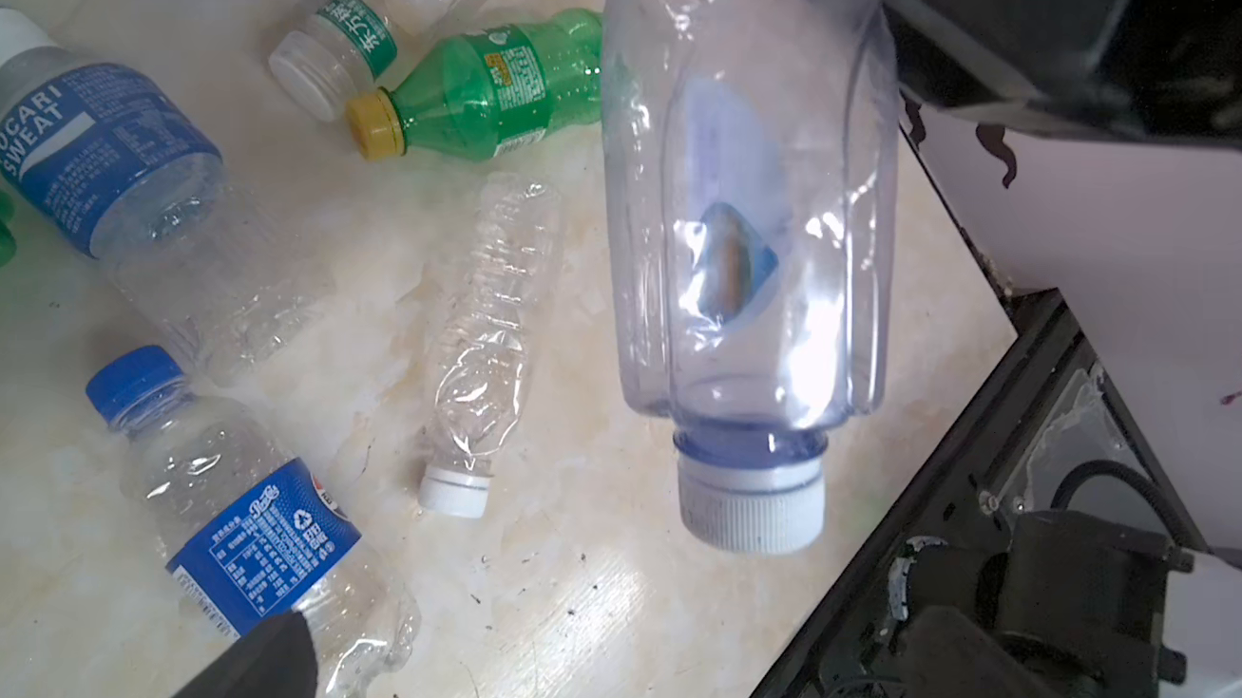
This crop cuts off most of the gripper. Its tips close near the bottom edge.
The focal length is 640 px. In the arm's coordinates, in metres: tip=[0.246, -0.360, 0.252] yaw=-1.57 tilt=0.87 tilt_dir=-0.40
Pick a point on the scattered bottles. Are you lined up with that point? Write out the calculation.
Scattered bottles: at (106, 162)
Going straight down, the gripper lands at: (398, 563)
Offset right in the image: about -0.122 m
Offset up in the image: about 0.136 m
Image right, in the arm's axes = (cos(yaw), sin(yaw)) = (cos(-1.57), sin(-1.57)) = (0.001, -1.000)
Image up, in the arm's axes = (-sin(yaw), cos(yaw)) = (1.000, 0.001)
Move = offset right * image right + offset up * image up = -0.122 * (0.001, -1.000) + 0.136 * (1.000, 0.001) = (0.136, 0.122) m
Goal = tip + move = (0.246, -0.360) + (0.136, 0.122) = (0.382, -0.238) m
Distance to move = sqrt(0.136^2 + 0.122^2) = 0.183 m
Lined up (within 0.02 m)? 0.183 >= 0.02, so no
